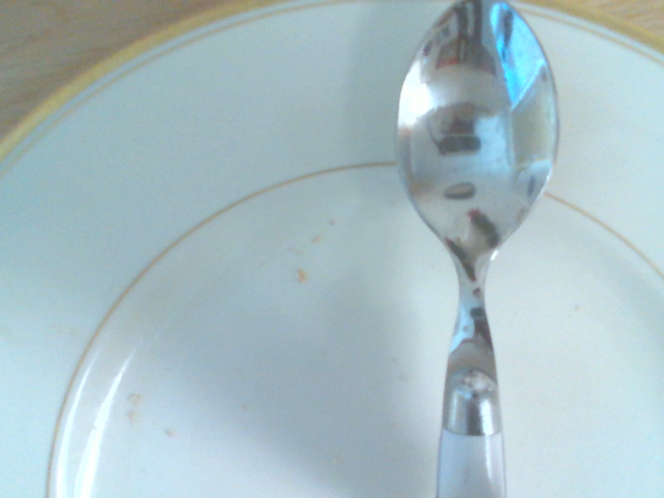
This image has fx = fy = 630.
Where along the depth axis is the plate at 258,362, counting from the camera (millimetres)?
About 158 mm from the camera.
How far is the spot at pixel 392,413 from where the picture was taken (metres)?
Estimated at 0.158 m.
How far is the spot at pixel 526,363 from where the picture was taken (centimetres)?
Roughly 16.1 cm from the viewpoint.
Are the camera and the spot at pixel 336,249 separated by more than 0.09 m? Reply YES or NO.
YES
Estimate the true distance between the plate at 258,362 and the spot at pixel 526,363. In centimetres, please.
approx 6.8 cm
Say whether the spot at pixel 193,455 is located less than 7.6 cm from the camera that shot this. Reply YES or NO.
NO
